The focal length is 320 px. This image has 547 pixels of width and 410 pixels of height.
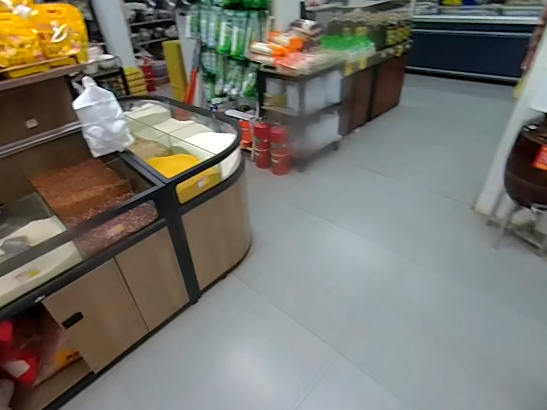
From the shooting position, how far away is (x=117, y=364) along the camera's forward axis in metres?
1.477

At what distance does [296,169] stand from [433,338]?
1.548 meters

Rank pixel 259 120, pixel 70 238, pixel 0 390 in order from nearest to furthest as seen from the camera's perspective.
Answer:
pixel 70 238 → pixel 0 390 → pixel 259 120

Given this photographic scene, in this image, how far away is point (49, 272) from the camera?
1.131m

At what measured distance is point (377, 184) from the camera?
8.506 ft

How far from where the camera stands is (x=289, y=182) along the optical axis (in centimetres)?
284.1

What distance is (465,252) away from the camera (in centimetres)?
215.3

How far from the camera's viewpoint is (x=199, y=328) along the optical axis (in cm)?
166.1

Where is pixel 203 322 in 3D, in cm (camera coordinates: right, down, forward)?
(-37.0, 62.0, 169.1)

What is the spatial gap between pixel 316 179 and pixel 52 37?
203.7 cm

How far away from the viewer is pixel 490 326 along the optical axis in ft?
6.196

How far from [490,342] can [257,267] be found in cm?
130.2

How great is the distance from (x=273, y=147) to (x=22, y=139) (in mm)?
1785

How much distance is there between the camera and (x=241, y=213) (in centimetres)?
180.2

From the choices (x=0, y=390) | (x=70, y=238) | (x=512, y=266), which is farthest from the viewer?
(x=512, y=266)

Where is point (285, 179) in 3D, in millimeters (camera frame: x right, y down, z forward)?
(96, -228, 2836)

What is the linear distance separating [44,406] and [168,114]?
1772mm

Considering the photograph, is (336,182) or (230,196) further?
(336,182)

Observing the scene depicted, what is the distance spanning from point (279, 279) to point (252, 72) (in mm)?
1674

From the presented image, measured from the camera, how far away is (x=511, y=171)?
184.2 centimetres

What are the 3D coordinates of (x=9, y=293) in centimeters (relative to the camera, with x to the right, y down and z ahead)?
(-90.9, 30.5, 105.3)

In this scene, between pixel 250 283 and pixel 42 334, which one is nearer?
pixel 42 334

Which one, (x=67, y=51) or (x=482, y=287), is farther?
(x=482, y=287)
